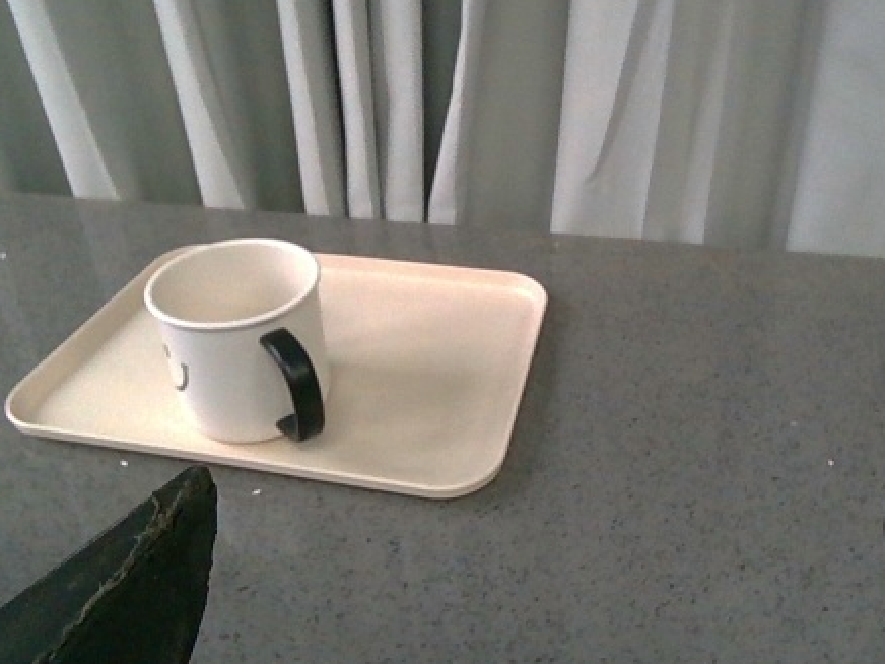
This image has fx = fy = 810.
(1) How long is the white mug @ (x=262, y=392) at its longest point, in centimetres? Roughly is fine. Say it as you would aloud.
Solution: twelve centimetres
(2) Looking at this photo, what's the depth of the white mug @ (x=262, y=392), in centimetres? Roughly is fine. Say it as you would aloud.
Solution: forty-four centimetres
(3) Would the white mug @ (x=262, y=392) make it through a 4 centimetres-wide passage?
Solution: no
